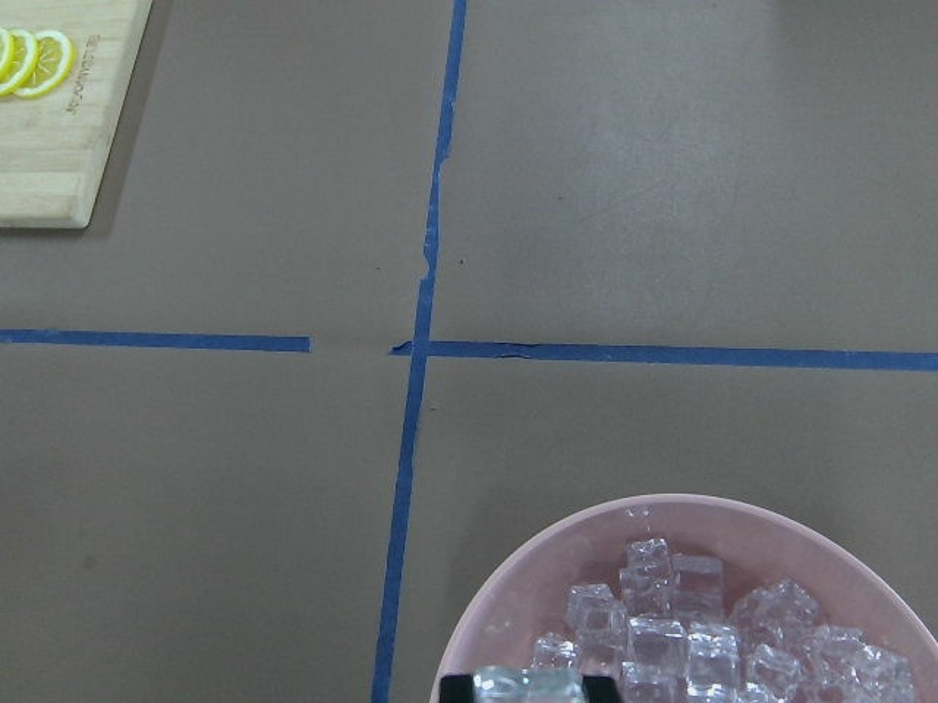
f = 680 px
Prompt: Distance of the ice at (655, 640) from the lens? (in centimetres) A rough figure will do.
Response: 31 cm.

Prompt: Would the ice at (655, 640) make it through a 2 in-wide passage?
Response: Yes.

